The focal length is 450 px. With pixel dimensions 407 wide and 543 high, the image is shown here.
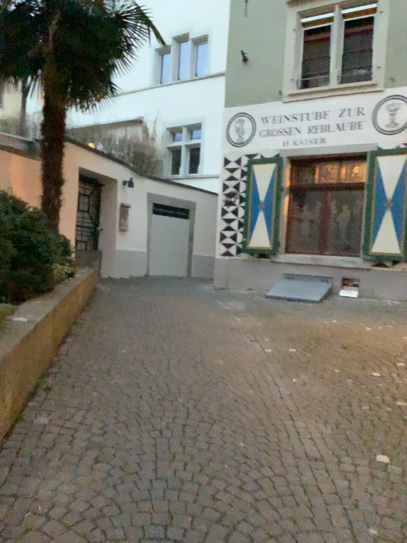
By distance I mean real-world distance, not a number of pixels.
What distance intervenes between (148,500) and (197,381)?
161 cm

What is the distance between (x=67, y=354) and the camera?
152 inches

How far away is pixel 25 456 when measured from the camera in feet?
7.38

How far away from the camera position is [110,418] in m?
2.77

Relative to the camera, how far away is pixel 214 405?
3.17 m

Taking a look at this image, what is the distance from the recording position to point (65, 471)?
7.09 ft

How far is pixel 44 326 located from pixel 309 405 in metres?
2.01

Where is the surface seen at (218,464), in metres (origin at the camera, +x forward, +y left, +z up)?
(2.38, -0.08, -1.05)

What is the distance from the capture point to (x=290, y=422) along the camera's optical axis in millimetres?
3029

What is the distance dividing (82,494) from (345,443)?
1.59 meters

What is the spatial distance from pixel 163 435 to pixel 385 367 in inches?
98.8

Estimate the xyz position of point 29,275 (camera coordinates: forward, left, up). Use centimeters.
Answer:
(395, 151, -9)

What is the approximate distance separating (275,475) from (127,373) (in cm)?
161

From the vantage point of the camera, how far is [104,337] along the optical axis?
457 centimetres

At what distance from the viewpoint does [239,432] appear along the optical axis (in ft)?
9.14

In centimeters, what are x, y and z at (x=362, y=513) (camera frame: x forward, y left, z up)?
(209, -74, -114)

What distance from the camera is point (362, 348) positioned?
485 centimetres
